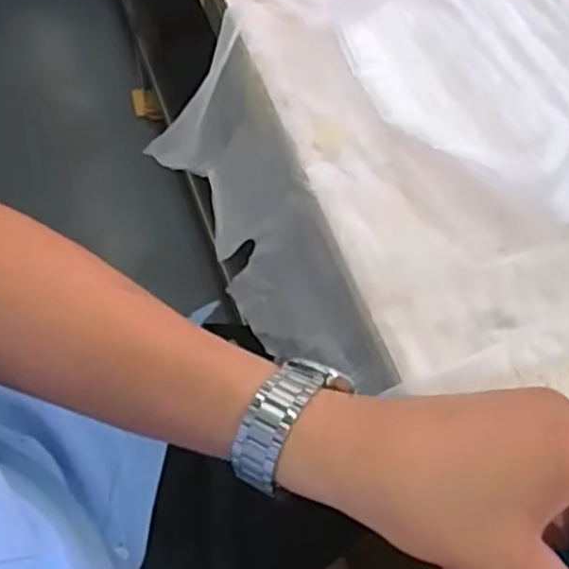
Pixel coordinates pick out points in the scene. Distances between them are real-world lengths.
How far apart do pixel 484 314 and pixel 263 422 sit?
0.548ft

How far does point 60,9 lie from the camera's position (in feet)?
6.13

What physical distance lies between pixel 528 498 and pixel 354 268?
17.4cm

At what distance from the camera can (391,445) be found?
0.29 meters

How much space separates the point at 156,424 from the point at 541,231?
0.831 ft

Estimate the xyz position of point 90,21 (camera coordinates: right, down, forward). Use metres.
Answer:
(-0.522, -0.710, 1.851)

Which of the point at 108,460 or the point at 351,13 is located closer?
the point at 108,460

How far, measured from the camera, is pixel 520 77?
0.49 meters

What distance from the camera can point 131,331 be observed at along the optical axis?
32.7 cm

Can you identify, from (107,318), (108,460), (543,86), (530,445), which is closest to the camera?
(530,445)

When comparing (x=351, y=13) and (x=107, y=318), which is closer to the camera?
(x=107, y=318)

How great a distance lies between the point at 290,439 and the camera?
0.990ft

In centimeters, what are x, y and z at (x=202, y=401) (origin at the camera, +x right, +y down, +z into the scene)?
(-3.6, 5.0, 31.9)

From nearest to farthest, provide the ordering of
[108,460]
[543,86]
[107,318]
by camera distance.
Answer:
[107,318]
[108,460]
[543,86]

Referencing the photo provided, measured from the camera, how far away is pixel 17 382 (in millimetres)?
370

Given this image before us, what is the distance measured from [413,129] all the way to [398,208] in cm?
5.9

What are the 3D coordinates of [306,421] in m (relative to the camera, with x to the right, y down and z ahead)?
(0.009, 0.056, 0.304)

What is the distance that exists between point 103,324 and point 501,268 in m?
0.23

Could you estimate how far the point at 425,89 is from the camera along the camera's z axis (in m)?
0.48

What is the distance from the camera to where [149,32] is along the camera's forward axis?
1161 mm

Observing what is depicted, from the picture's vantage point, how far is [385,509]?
0.29m

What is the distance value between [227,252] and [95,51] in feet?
5.13
